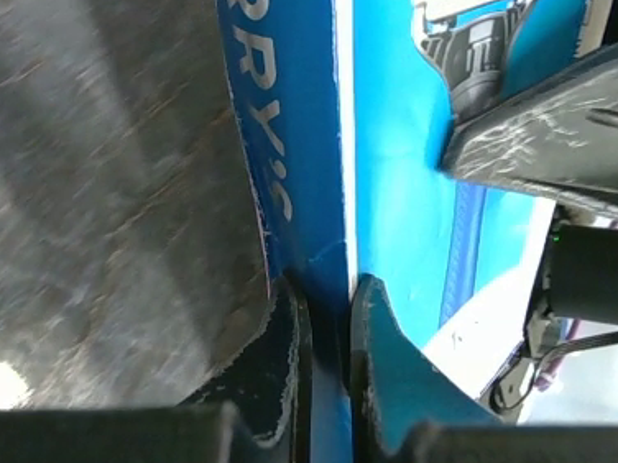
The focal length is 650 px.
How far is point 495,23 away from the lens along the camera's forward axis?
0.453 ft

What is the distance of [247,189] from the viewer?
8.03 inches

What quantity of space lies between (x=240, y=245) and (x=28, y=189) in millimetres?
72

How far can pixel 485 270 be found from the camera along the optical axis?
187 millimetres

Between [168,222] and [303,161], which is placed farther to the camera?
[168,222]

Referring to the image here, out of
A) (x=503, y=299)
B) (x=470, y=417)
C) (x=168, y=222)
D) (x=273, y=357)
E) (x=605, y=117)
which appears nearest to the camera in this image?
(x=470, y=417)

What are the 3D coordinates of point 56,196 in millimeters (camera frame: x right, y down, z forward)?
(-59, -8, 153)

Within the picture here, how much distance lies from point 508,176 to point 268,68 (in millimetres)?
71

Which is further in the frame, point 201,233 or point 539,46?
point 201,233

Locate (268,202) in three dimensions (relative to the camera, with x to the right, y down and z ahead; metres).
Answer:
(-0.008, -0.006, 0.133)

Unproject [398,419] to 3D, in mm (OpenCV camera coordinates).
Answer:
(10, 21, 73)

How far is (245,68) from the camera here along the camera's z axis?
0.12 meters

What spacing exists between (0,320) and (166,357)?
1.97 inches

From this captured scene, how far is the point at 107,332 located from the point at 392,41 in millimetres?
102

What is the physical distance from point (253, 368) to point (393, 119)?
61 mm

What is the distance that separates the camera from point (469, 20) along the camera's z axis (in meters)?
0.13

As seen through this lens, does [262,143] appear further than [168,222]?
No

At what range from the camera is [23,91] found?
14.4cm

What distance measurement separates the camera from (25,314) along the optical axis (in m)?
0.15

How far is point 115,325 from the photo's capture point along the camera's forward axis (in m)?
0.17

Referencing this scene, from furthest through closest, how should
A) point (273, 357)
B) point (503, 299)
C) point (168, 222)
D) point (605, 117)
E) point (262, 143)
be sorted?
1. point (503, 299)
2. point (168, 222)
3. point (605, 117)
4. point (262, 143)
5. point (273, 357)

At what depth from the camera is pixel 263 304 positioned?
0.21m

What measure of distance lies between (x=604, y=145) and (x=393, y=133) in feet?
0.20
